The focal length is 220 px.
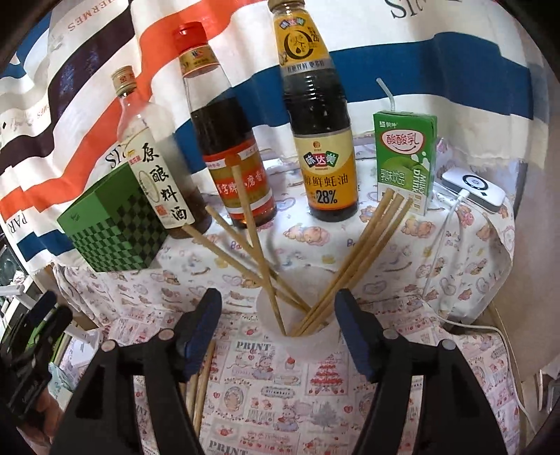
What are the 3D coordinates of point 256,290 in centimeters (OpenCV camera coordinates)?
(-3.1, 7.5, 29.2)

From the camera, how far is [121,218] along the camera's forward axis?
0.716 feet

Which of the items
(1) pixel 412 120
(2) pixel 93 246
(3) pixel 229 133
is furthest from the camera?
(2) pixel 93 246

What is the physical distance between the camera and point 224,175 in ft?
0.706

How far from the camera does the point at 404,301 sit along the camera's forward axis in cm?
27.2

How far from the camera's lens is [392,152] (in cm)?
18.8

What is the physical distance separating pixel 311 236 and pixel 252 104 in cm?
15.9

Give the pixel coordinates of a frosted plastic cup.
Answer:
(308, 334)

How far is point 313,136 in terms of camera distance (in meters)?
0.173

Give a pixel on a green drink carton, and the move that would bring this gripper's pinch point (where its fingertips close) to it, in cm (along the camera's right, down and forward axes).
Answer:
(406, 158), offset (12.9, -11.6, 5.0)

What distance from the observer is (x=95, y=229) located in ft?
0.705

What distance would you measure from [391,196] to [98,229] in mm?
351

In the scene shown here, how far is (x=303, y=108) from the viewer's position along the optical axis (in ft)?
0.525

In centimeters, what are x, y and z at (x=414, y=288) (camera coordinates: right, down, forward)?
(20.2, 7.8, 26.6)

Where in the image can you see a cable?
[463, 194]

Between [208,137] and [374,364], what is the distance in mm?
225

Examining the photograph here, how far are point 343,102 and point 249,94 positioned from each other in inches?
4.02

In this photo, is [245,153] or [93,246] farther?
[93,246]

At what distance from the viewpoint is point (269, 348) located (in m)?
0.277

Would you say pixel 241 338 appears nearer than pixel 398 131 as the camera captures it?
No
